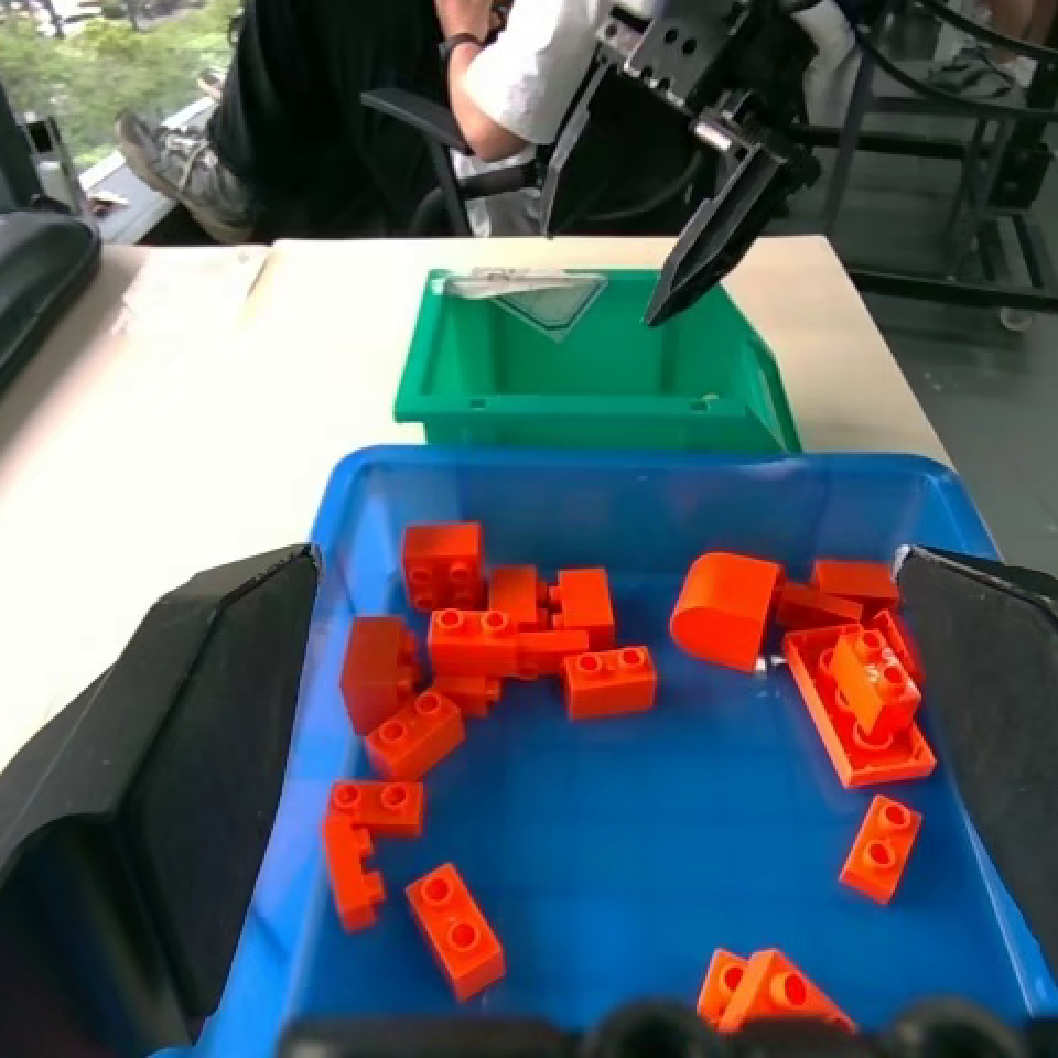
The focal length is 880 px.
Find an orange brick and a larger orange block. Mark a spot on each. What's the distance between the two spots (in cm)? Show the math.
Orange brick: pixel (882, 847), depth ≈ 25.6 cm
Larger orange block: pixel (457, 931), depth ≈ 23.5 cm
Difference in the image plane ≈ 12.4 cm
Depth difference = 25.6 − 23.5 = 2.1 cm
Straight-line distance = √(difference in the image plane² + depth difference²) = √(12.4² + 2.1²) = 12.6 cm
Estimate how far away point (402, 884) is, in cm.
26.2
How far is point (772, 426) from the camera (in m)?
0.364
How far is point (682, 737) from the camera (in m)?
0.298
